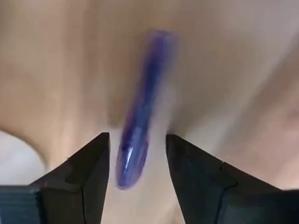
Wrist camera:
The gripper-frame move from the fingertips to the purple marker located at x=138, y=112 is 0.3 cm left, 1.8 cm up and 0.0 cm back.
